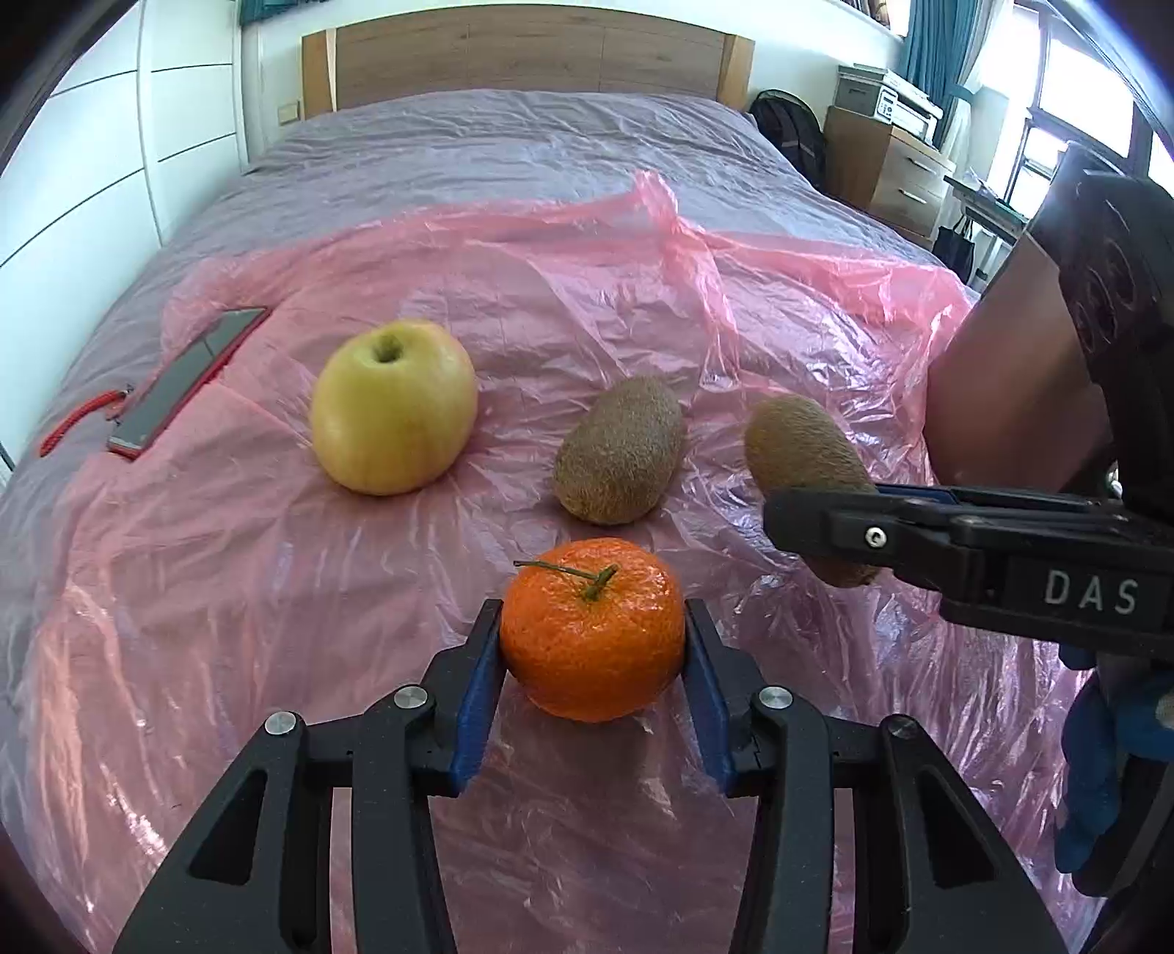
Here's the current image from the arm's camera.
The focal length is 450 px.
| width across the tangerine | 1.7 in. |
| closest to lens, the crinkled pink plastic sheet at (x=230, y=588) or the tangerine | The tangerine. |
